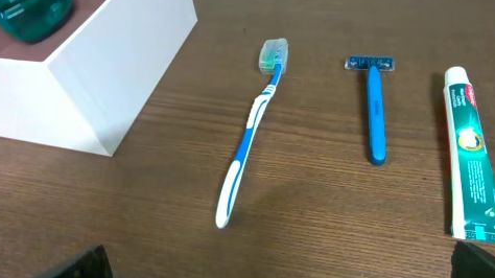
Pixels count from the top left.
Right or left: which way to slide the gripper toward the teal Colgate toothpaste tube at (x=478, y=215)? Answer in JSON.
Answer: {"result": "right"}
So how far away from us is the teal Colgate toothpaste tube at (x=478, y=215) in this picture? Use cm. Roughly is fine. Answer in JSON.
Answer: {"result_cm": 21}
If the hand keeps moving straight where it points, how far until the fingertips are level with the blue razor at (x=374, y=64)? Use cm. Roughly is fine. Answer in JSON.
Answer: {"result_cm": 24}
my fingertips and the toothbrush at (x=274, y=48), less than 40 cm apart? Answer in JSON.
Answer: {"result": true}
